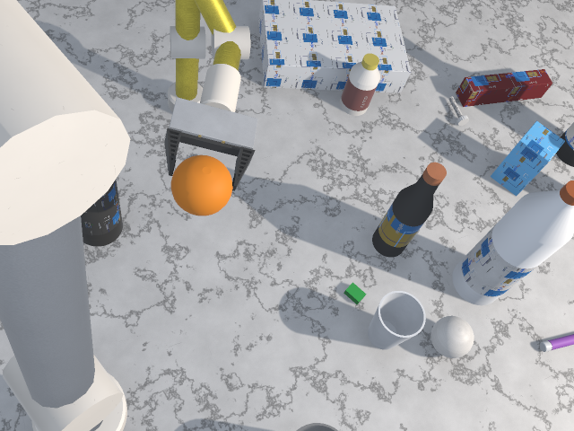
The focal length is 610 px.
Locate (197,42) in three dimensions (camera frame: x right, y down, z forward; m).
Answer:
(-0.146, -0.283, 0.998)

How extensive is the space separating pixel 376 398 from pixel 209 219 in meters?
0.401

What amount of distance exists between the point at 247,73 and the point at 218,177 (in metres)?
0.488

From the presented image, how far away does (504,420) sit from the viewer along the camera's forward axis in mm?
958

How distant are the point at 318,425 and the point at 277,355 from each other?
16.4cm

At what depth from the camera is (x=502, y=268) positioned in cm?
93.3

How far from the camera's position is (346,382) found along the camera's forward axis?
0.947 meters

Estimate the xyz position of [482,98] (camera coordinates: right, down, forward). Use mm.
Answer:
(406, -242, 1261)

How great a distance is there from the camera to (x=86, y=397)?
0.669m

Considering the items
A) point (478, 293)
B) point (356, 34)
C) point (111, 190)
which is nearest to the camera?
point (111, 190)

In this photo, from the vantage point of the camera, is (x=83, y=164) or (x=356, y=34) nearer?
(x=83, y=164)

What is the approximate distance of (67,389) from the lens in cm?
62.0

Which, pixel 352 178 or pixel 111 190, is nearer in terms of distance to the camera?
pixel 111 190

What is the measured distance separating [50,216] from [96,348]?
62.9 cm

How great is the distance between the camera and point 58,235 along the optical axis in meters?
0.385

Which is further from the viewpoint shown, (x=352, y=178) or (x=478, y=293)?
(x=352, y=178)

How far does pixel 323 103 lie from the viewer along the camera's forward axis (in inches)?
47.82

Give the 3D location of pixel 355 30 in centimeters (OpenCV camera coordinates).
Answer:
(14.0, -37.7, 123.8)

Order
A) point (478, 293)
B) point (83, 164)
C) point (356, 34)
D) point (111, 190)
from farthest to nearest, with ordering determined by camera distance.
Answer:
point (356, 34) → point (478, 293) → point (111, 190) → point (83, 164)

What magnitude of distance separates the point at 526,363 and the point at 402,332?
0.735 ft

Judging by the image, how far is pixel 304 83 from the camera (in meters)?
1.211

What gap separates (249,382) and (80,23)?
30.88 inches

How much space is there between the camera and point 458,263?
1.064 m
